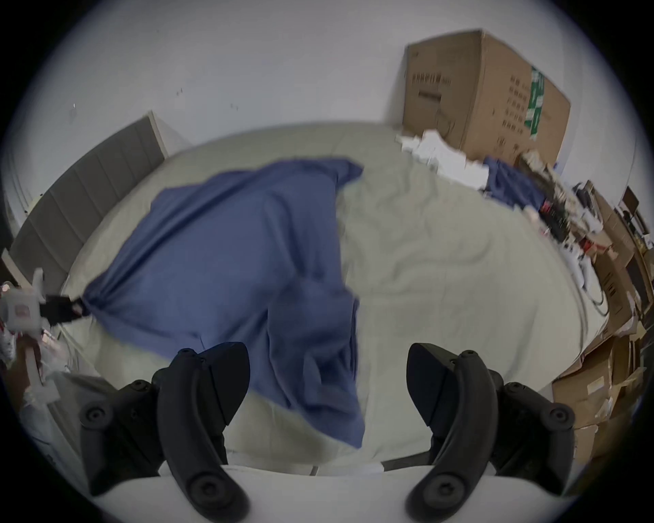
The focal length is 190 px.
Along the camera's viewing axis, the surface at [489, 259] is 25.4cm out.
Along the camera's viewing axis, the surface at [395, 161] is 47.2cm out.
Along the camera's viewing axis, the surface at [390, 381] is 16.7cm out.
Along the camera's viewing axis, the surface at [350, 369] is 17.5cm out.
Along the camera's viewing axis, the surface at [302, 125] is 81.2cm out.
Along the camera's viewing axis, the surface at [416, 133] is 70.9cm out.
